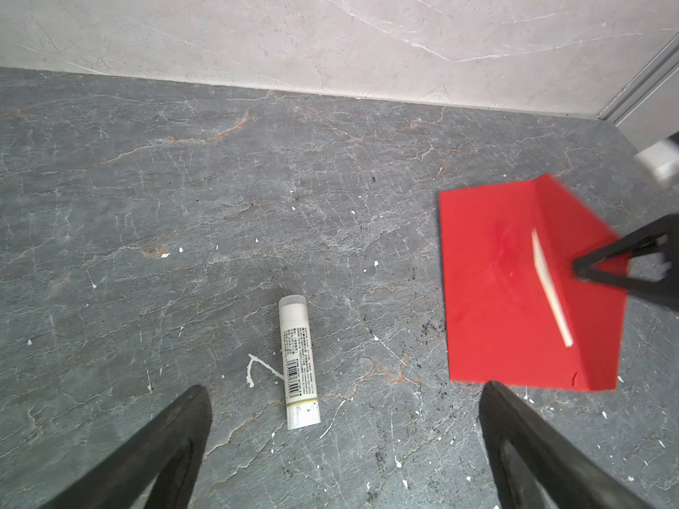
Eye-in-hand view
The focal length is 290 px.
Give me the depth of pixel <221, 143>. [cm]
36.8 cm or so.

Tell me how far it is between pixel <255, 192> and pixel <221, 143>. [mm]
~89 mm

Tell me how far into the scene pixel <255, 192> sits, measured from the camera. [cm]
It's roughly 34.0 cm from the lens.

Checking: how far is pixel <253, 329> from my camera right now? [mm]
Its depth is about 266 mm.

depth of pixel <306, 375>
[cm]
Looks like 23.3 cm.

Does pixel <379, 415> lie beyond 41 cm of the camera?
nope

